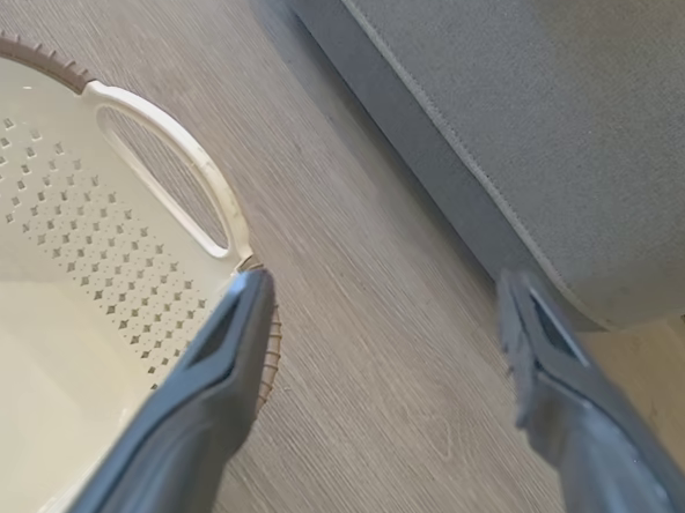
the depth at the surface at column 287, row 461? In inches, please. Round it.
Approximately 17 inches.
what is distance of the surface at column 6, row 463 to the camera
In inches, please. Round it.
Approximately 13 inches.
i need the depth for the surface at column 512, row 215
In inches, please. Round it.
Approximately 19 inches.
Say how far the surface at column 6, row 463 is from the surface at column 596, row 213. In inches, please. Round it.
Approximately 17 inches.
